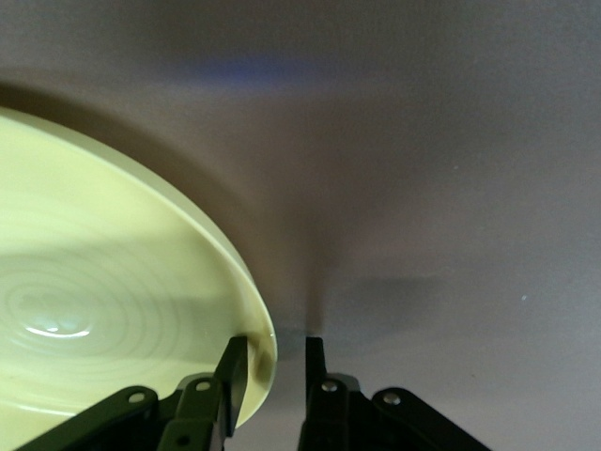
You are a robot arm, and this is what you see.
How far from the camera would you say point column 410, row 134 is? approx. 0.106 m
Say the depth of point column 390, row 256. approx. 0.131 m
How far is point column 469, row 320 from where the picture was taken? approx. 0.151 m
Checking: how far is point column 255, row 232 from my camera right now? approx. 0.126 m
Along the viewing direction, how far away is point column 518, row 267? approx. 0.135 m
